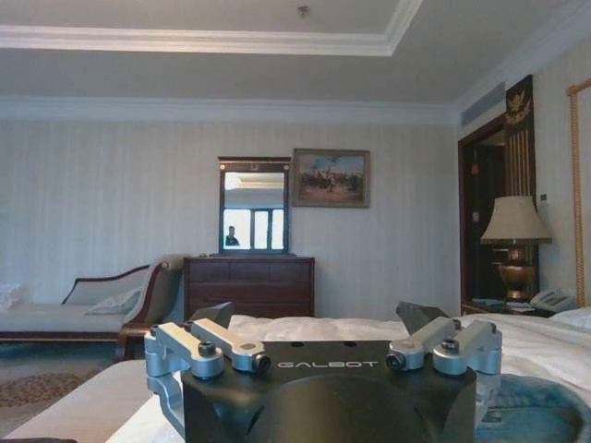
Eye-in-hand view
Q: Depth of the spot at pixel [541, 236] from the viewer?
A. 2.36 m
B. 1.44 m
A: A. 2.36 m
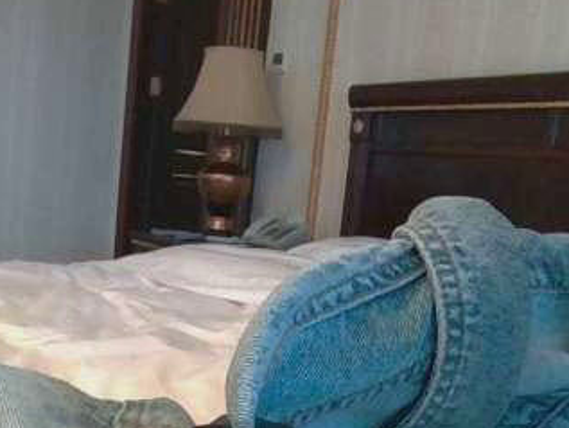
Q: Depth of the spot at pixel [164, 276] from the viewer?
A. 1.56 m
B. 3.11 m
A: A. 1.56 m
